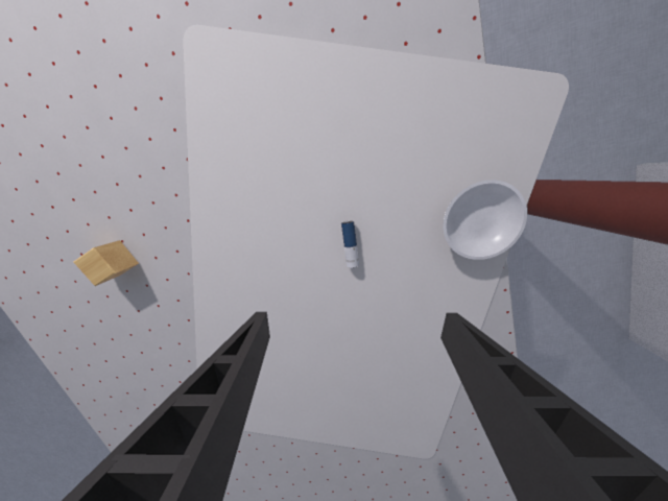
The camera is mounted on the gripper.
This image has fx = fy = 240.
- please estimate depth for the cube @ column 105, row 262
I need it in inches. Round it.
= 10
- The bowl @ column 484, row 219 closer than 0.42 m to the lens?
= yes
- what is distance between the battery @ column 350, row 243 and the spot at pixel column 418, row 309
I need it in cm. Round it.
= 12
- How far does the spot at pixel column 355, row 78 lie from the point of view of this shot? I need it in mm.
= 230
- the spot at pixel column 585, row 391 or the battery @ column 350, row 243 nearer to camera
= battery @ column 350, row 243
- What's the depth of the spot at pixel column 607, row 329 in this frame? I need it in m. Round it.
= 1.27
